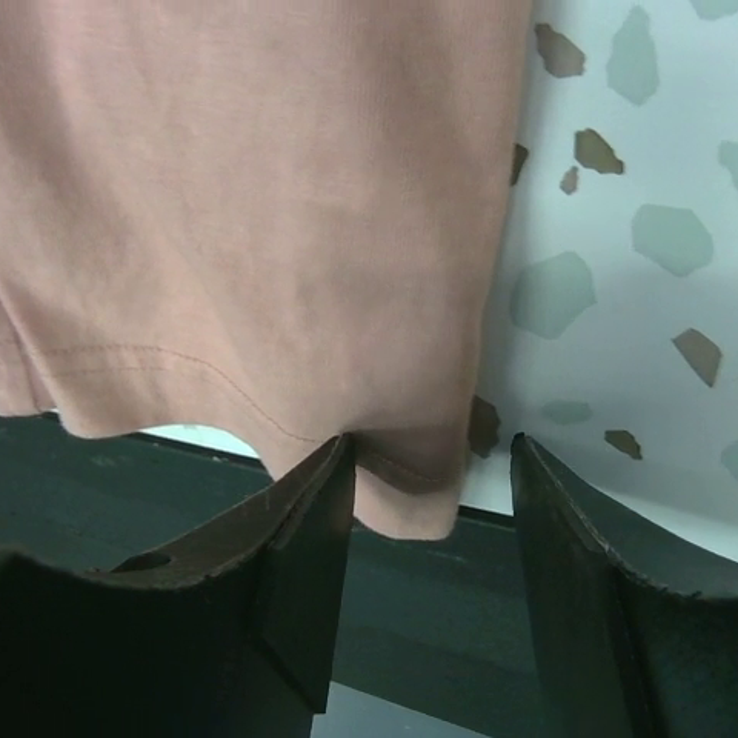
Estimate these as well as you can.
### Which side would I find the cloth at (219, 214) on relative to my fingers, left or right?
left

